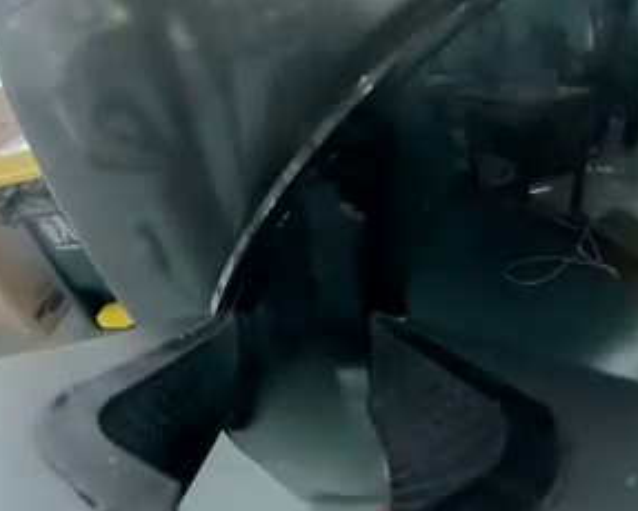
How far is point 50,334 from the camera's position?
0.923 meters

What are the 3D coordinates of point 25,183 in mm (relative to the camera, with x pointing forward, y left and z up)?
(515, 576, 100)

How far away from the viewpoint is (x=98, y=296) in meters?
0.844

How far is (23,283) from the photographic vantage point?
0.817 metres

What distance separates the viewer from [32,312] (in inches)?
34.02

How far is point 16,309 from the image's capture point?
0.826 m

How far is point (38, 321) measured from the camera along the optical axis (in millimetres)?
887

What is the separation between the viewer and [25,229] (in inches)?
24.28

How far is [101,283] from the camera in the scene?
80.4 cm

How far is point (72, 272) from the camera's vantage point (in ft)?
2.461
